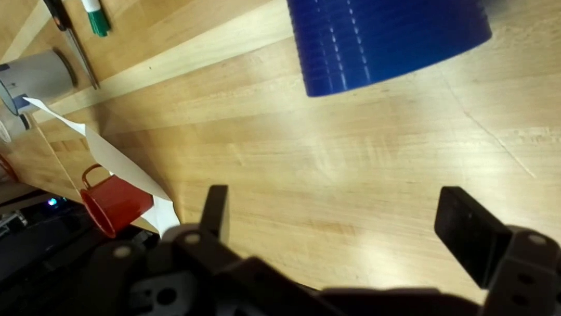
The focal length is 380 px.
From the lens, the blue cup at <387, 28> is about 13.9cm away.
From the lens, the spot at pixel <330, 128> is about 28.5cm away.
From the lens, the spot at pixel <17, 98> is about 50.9cm away.
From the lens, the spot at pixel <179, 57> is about 36.3cm away.
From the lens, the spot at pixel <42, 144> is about 93.3cm away.
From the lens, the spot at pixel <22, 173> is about 140.6cm away.
